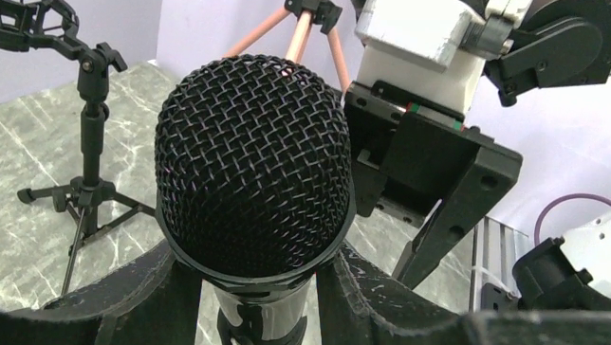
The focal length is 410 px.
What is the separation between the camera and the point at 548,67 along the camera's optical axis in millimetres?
252

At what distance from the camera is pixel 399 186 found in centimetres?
25.9

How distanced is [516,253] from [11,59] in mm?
828

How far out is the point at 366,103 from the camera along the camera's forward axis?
0.221 meters

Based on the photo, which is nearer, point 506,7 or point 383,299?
point 383,299

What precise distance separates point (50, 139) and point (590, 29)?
590 millimetres

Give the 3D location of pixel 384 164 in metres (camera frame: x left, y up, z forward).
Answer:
(-0.044, 0.004, 0.236)

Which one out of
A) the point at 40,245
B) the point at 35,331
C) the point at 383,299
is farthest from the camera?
the point at 40,245

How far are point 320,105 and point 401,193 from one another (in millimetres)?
179

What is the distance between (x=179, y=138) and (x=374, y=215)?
1.874 ft

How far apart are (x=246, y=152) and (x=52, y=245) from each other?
416 mm

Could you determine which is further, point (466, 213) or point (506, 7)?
point (466, 213)

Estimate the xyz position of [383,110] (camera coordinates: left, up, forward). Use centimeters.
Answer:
(-4.1, 3.3, 21.9)

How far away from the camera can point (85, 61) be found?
30.6 cm

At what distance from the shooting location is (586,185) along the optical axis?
2.208ft

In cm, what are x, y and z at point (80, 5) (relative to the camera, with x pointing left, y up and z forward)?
(35.4, 26.3, 62.2)

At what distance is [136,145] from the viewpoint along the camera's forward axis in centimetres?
58.8

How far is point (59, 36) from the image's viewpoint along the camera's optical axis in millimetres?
322

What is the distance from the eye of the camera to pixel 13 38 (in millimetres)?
286

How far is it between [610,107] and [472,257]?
291 mm

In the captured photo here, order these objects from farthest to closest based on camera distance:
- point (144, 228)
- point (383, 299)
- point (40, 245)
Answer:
point (144, 228)
point (40, 245)
point (383, 299)

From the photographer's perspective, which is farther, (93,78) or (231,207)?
(93,78)

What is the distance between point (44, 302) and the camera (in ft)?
1.177
